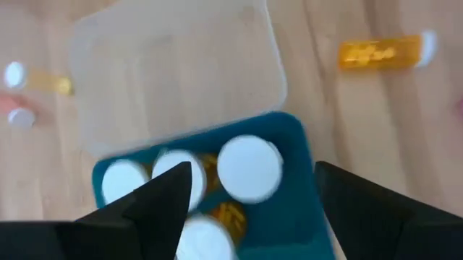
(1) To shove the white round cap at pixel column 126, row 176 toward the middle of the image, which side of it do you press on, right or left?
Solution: Left
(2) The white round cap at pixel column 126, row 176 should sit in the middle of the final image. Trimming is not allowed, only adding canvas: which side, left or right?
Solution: Left
